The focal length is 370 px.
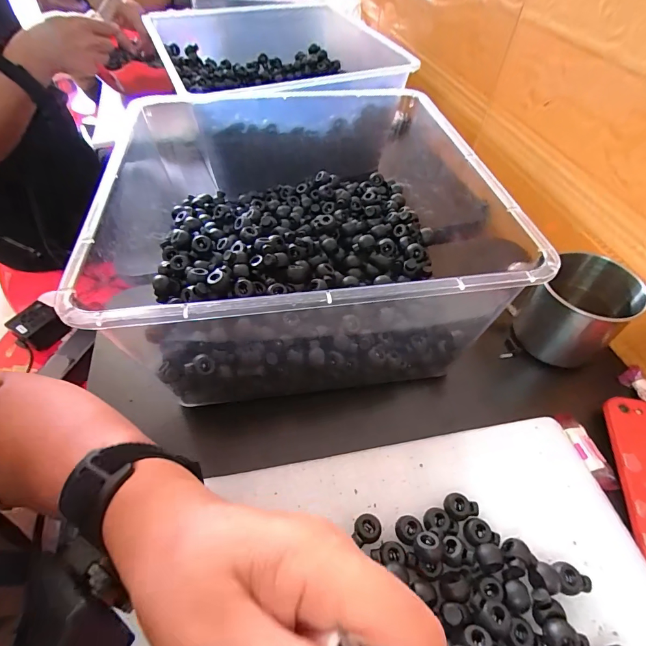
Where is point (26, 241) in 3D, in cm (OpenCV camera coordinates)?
(-56.7, -15.4, 70.8)

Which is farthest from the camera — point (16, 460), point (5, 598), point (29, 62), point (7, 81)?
point (29, 62)

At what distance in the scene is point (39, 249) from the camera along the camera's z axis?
0.719 meters

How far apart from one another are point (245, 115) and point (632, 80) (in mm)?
368

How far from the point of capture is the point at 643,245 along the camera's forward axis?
33.4cm

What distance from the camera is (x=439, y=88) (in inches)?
27.26

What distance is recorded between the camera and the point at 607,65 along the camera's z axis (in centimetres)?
35.1

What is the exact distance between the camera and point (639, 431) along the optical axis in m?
0.296

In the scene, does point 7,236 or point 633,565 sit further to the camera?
point 7,236

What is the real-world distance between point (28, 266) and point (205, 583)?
2.924ft

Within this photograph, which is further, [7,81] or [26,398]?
[7,81]

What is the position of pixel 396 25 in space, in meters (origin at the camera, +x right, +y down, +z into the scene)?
(0.149, -0.601, 0.776)

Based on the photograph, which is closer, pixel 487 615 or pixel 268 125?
pixel 487 615

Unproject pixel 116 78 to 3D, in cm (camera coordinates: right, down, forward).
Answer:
(-34.9, -41.0, 63.7)

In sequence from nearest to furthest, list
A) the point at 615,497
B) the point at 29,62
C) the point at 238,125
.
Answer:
the point at 615,497, the point at 238,125, the point at 29,62

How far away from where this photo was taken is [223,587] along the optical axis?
4.38 inches

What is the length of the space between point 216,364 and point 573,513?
0.923 ft

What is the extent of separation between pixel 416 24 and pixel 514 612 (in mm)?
977

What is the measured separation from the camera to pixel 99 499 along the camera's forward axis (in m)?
0.165

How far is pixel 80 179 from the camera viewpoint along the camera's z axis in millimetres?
665

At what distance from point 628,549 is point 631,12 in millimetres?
425

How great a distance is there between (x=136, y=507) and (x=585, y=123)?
48.9 centimetres

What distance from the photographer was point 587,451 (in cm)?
29.2
